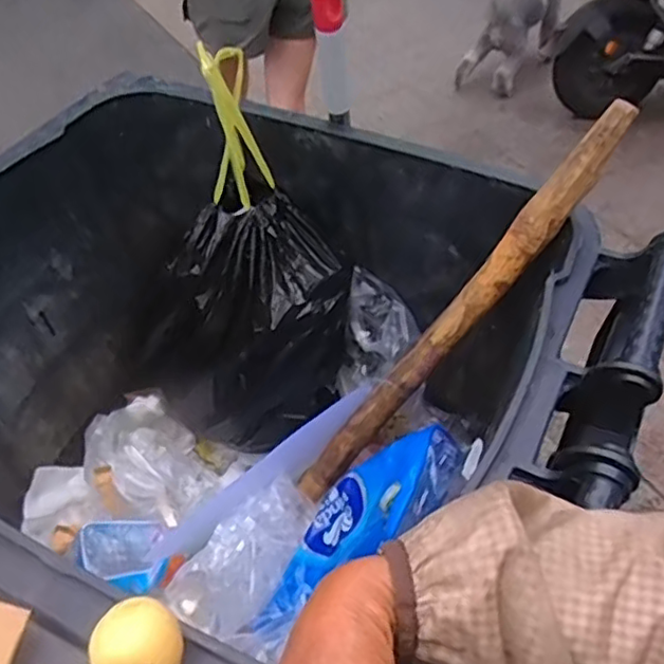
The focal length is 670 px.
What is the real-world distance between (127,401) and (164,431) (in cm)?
7.5

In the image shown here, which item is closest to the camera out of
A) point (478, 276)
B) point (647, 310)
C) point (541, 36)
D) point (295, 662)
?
point (295, 662)

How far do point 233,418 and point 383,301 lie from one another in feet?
0.773

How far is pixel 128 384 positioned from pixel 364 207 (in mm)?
442

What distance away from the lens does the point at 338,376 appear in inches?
36.48

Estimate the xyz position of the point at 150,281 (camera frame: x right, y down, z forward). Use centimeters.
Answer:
(-24.8, -6.9, 91.1)

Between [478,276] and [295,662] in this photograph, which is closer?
[295,662]

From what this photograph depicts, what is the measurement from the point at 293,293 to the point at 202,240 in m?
0.116

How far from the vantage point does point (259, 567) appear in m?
0.680

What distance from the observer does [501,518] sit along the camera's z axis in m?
0.306

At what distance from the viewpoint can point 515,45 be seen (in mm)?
2244

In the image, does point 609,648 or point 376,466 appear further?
point 376,466

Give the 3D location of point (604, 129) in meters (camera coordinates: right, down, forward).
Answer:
(0.225, -0.168, 0.552)

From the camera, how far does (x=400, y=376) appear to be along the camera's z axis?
2.306ft

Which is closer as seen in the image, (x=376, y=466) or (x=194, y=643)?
(x=194, y=643)

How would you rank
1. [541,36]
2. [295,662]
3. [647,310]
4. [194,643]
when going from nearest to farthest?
[295,662] < [194,643] < [647,310] < [541,36]

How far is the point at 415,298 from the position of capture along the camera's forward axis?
2.643ft

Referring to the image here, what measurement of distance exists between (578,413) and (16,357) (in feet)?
2.016

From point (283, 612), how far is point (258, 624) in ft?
0.090

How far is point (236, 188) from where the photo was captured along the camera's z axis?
71.8cm

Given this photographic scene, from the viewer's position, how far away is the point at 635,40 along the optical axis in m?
2.005

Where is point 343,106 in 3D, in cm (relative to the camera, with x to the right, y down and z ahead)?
(1.2, -23.9, 70.6)

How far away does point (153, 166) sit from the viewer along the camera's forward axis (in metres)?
0.833
